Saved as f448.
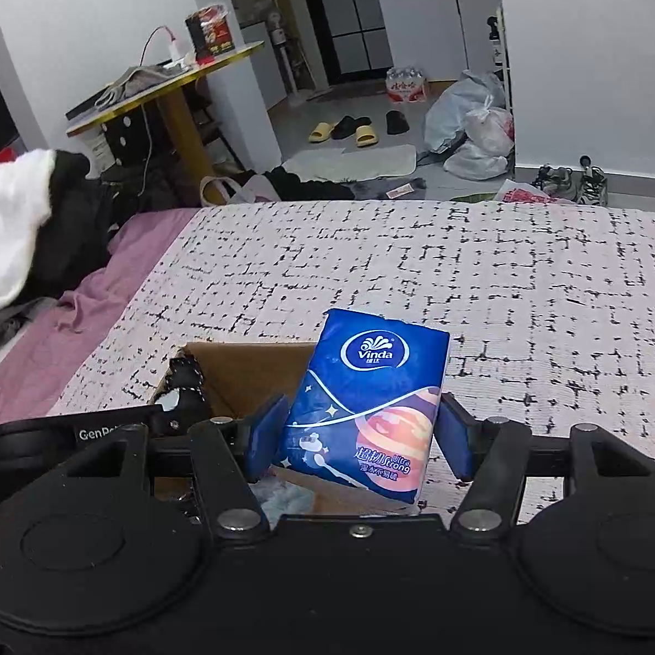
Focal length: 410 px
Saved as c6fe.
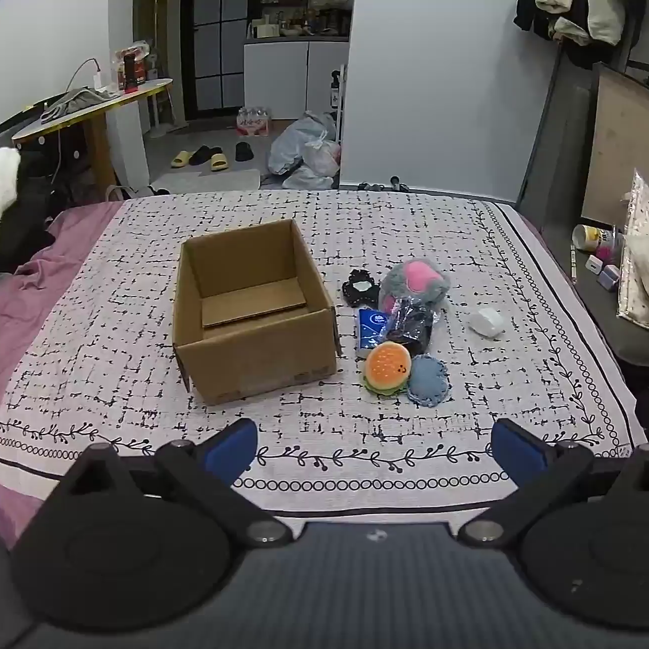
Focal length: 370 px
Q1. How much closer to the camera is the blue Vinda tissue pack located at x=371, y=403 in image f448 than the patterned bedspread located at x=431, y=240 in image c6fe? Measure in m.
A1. 0.523 m

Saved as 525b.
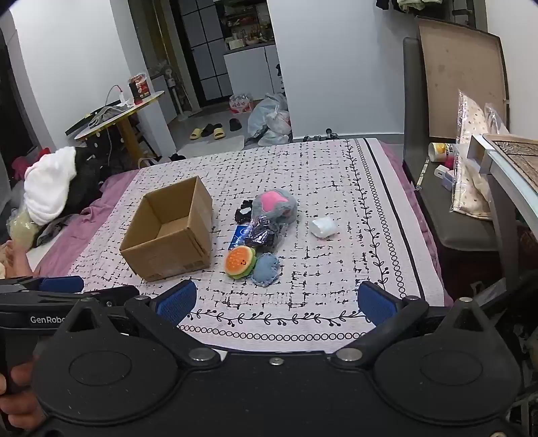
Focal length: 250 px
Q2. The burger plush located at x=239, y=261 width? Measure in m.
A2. 0.051 m

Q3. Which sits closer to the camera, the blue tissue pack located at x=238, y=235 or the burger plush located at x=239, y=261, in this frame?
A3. The burger plush

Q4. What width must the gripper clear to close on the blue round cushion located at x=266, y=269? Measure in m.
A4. 0.046 m

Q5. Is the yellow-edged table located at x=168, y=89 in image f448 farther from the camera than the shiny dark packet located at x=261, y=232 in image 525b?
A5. Yes

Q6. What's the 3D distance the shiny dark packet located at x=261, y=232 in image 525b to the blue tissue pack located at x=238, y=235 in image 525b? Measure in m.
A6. 0.056 m

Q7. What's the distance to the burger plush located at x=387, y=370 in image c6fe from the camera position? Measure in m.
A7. 0.392 m

